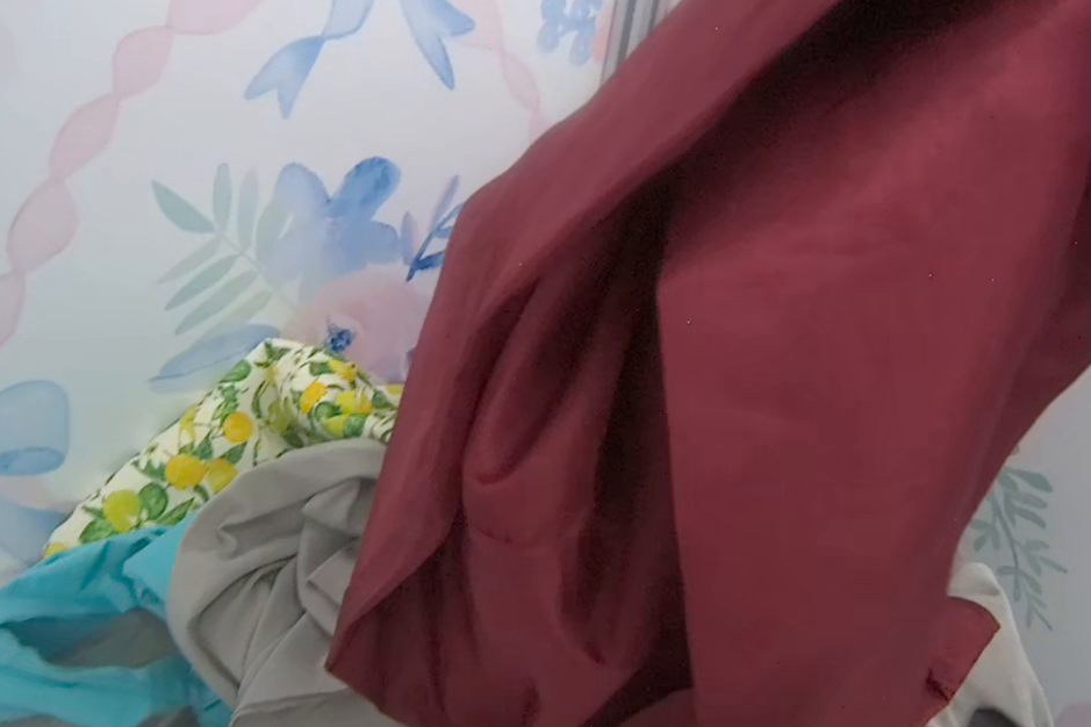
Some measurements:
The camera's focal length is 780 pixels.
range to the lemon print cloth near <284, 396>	21 inches
